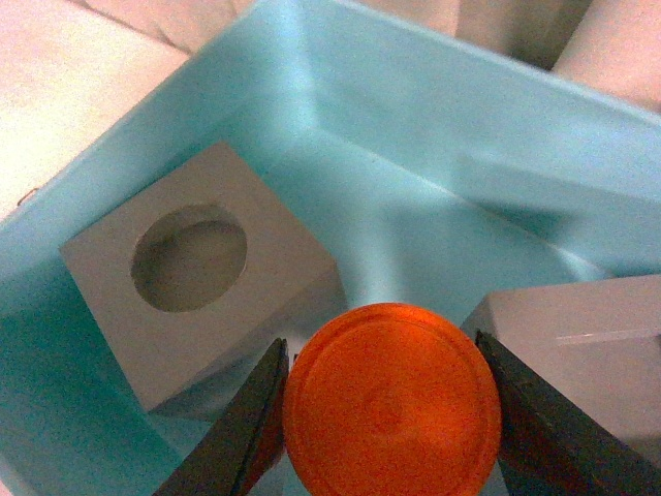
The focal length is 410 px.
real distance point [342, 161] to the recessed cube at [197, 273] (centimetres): 14.5
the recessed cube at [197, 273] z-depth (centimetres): 17.1
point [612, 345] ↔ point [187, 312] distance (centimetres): 15.3
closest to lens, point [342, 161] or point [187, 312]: point [187, 312]
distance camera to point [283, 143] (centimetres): 28.1
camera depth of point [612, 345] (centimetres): 14.2
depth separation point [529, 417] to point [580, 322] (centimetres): 7.1
